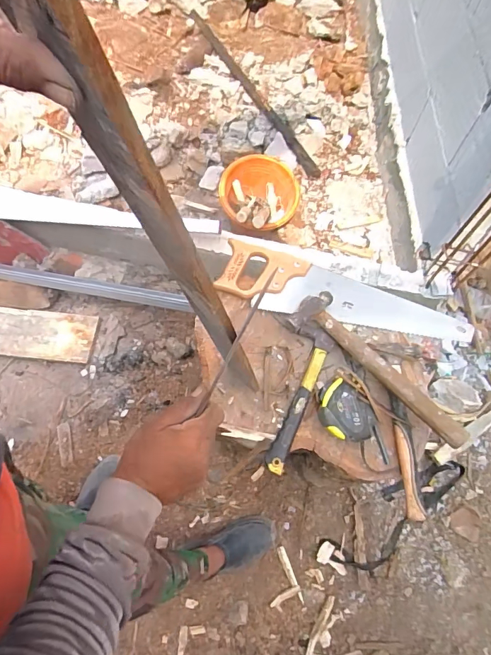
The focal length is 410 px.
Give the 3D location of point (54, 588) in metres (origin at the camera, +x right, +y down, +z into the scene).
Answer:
(-0.168, 0.229, 0.356)

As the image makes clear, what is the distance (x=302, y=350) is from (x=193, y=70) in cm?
141.4

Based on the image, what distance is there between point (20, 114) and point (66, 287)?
0.827 metres

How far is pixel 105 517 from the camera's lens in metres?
0.402

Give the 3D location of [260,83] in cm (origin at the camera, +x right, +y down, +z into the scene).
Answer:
(5.9, -98.9, 164.0)

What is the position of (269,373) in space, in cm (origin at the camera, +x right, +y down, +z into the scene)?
(4.2, 8.2, 71.6)

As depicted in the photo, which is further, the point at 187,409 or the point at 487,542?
the point at 487,542

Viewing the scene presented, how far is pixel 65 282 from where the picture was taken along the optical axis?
4.139 ft

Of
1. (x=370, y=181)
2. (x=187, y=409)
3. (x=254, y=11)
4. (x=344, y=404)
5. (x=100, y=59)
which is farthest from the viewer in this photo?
(x=254, y=11)

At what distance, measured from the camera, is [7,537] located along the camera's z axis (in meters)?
0.473

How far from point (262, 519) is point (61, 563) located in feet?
2.823

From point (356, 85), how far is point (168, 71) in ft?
2.561

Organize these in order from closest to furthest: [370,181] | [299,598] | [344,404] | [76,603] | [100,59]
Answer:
[100,59] < [76,603] < [344,404] < [299,598] < [370,181]

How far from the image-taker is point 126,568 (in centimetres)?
38.4

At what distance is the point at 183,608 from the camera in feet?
3.628

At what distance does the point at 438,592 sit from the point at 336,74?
6.229 ft

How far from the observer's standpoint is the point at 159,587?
2.414 feet

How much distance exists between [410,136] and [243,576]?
4.672 feet

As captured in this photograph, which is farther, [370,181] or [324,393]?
[370,181]

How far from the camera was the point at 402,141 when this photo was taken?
1367 millimetres

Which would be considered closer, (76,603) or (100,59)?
(100,59)

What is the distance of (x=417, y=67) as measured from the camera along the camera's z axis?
1.406 metres

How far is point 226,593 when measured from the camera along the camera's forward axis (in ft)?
3.570
